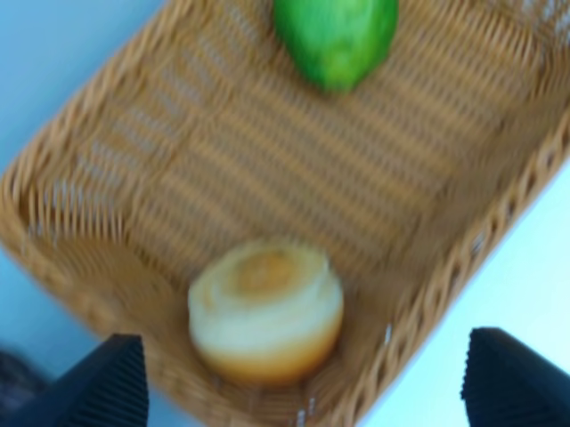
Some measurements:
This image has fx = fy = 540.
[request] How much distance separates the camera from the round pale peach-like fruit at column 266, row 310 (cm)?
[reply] 22.8 cm.
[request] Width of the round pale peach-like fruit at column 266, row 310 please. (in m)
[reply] 0.069 m.
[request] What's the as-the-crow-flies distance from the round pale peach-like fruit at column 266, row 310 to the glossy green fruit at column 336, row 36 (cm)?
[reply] 12.9 cm.
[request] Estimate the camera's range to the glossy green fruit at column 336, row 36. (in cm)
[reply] 25.1 cm.
